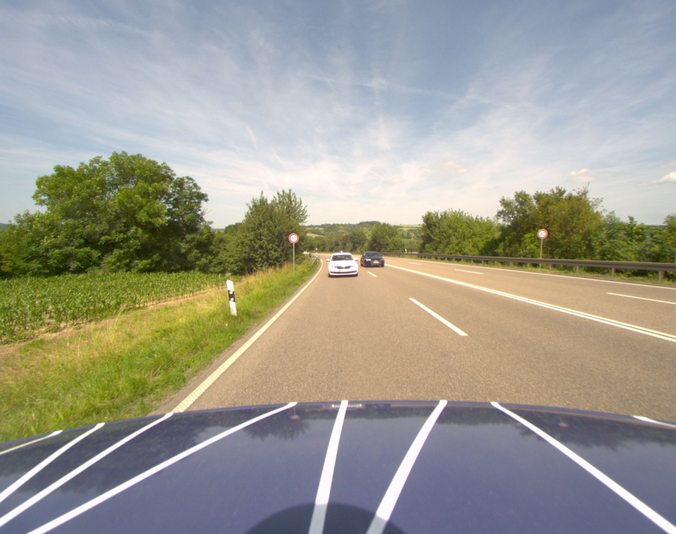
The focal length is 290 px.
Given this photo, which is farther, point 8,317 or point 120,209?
point 120,209

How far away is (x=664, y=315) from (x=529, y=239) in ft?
55.4

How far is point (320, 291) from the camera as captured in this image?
12.3 meters

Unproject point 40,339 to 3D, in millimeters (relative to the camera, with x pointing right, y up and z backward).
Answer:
(-8649, -2103, -8841)

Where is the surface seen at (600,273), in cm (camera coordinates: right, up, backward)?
(1521, -38, -1654)

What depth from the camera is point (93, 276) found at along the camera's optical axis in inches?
835

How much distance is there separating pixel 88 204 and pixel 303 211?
20.8 meters

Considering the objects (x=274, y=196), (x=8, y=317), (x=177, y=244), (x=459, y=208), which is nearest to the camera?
(x=8, y=317)

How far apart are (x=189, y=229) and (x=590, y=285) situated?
34.0m

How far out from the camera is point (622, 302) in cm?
832

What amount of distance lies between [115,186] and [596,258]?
38.7 metres

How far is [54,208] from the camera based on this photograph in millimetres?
24561

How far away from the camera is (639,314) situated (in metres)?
6.87

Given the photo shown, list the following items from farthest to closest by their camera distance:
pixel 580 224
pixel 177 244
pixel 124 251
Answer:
pixel 177 244 > pixel 124 251 > pixel 580 224

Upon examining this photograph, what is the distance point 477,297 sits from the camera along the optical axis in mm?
9699

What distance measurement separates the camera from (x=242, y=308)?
8730 millimetres

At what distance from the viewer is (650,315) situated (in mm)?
6779

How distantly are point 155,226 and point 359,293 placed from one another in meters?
27.6

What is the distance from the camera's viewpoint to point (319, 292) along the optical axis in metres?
11.9

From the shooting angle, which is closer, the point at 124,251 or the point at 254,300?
the point at 254,300

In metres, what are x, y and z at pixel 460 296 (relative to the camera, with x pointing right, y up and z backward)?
(4.30, -1.02, -10.18)

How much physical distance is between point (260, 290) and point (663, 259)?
19.4 m

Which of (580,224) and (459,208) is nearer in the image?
(580,224)
